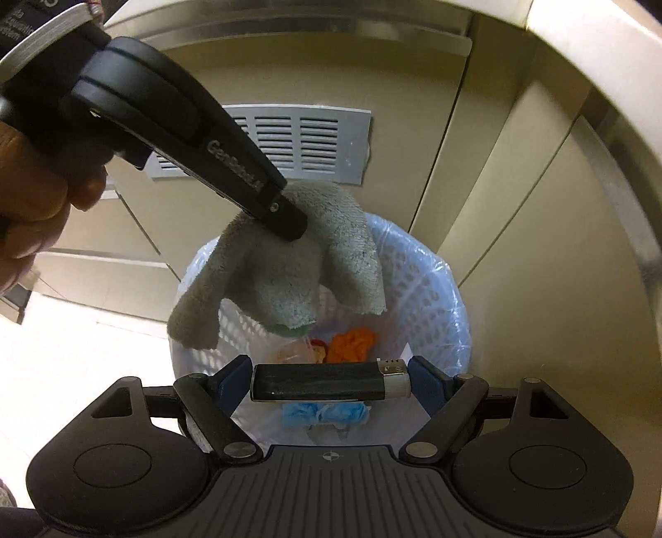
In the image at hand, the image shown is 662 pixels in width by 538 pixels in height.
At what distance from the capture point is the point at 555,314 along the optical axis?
0.124 m

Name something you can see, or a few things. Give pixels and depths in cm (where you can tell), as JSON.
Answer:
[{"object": "black lighter", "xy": [322, 382], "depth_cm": 12.1}, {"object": "cloth", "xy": [289, 268]}, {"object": "grey louvred vent", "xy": [305, 145], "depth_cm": 23.4}, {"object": "white perforated bin", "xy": [430, 289], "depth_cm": 25.6}]

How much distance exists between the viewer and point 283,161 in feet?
0.826

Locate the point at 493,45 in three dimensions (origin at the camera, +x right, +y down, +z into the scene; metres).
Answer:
(0.105, -0.150, 0.130)

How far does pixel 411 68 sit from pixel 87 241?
1.789ft

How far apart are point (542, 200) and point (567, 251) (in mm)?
38

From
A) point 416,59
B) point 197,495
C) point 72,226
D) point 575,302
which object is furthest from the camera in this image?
point 72,226

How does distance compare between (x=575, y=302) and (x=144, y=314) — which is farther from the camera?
(x=144, y=314)

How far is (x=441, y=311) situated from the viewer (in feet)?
0.803

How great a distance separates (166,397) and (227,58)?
0.700 feet

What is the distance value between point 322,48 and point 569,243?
0.185 m

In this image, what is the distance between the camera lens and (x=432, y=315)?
0.256 metres

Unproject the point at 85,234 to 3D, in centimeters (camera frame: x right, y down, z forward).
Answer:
(-40.7, -8.1, 40.1)

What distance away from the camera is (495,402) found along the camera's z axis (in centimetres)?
7.5

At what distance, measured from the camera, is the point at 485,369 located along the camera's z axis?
0.191 m

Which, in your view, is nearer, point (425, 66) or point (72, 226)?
point (425, 66)

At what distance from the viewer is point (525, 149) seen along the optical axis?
6.08 inches

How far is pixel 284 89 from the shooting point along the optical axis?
190 millimetres
